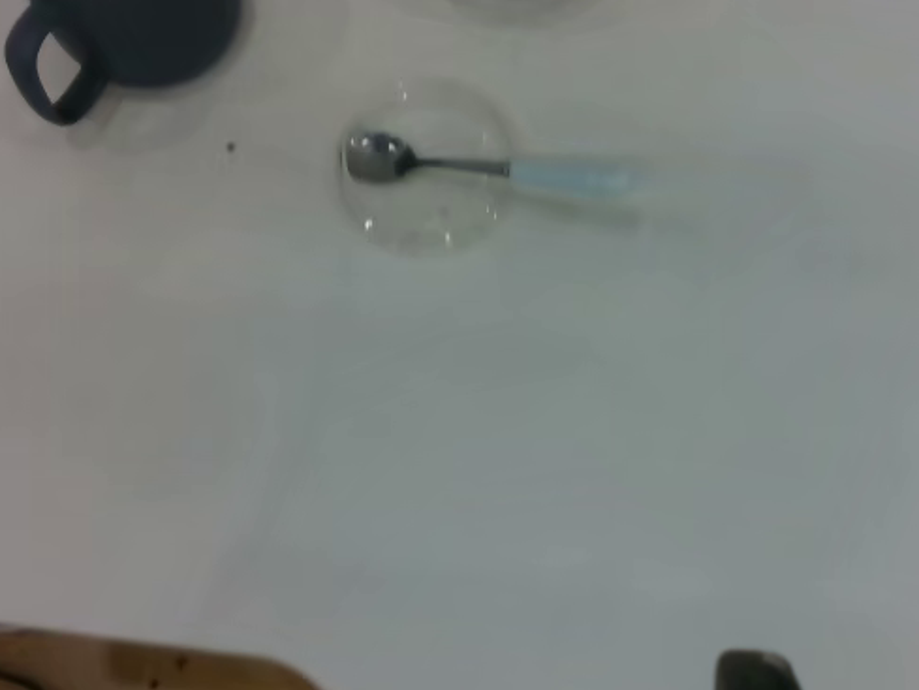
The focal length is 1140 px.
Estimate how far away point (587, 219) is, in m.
0.54
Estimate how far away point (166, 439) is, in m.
0.53
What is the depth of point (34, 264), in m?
0.55
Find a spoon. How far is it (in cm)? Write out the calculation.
Pixel: (378, 158)
Edge pixels: (344, 155), (634, 173)
Size in the image = √((634 − 344)² + (173 − 155)²) = 291 px
Physical size ≈ 14.0 cm
Depth = focal length × physical size ÷ size in the image = 1140 × 14.0 ÷ 291 = 54.8 cm
